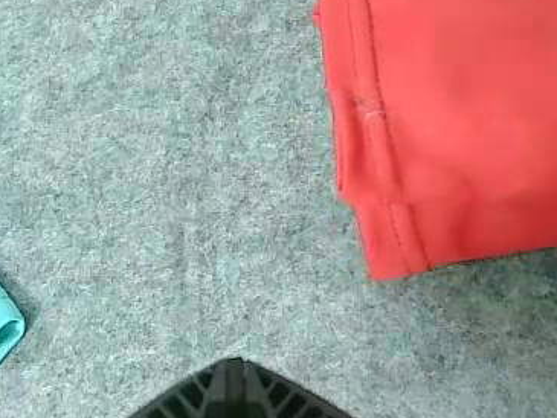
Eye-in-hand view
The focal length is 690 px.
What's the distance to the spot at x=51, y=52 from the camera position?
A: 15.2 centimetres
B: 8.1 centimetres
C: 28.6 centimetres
C
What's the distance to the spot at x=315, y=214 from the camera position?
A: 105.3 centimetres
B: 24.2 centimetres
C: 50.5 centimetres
B
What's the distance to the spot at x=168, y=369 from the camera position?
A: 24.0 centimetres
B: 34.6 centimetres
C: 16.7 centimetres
A
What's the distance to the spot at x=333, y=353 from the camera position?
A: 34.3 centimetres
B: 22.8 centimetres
B
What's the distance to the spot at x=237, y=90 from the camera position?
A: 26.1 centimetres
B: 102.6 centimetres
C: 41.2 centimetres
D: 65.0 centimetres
A
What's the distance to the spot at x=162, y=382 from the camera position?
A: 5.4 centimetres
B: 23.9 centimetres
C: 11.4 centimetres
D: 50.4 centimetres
B
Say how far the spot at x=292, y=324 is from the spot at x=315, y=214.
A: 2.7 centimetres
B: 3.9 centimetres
B
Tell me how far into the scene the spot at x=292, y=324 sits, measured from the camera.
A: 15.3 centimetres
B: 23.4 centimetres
B
